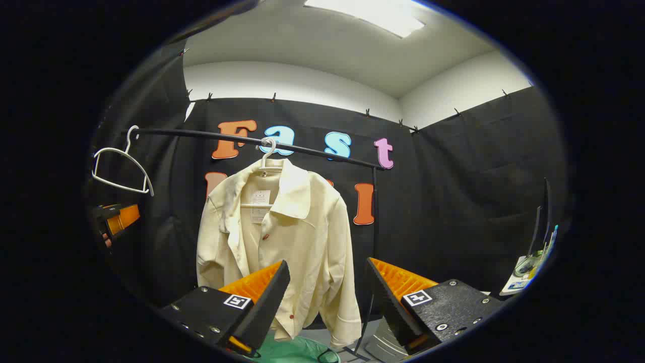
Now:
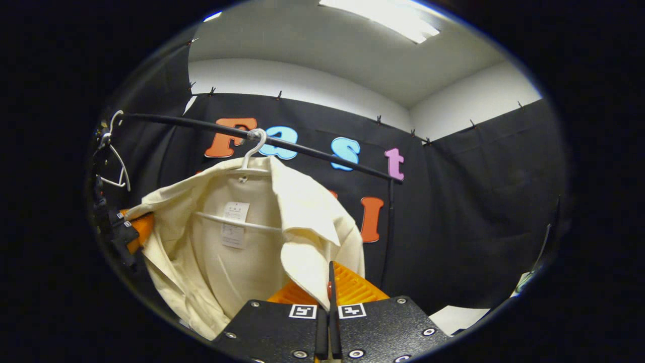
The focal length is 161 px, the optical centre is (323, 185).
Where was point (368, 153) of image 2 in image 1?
[358, 144]
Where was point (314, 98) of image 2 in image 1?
[305, 95]
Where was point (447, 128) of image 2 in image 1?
[433, 116]
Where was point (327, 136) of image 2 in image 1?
[321, 132]
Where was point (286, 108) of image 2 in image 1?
[281, 108]
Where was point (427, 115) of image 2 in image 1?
[415, 105]
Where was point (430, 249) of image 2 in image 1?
[423, 229]
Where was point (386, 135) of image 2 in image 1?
[375, 127]
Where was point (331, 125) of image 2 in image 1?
[324, 121]
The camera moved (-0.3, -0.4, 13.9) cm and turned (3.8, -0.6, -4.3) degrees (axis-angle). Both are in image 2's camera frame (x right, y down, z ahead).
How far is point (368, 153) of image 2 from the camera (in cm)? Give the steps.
Match in image 1: (358, 144)
Lens distortion: too large to triangulate
Estimated depth ≈ 102.6 cm
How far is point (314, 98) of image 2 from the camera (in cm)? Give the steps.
Match in image 1: (305, 95)
Lens distortion: too large to triangulate
Estimated depth ≈ 153.7 cm
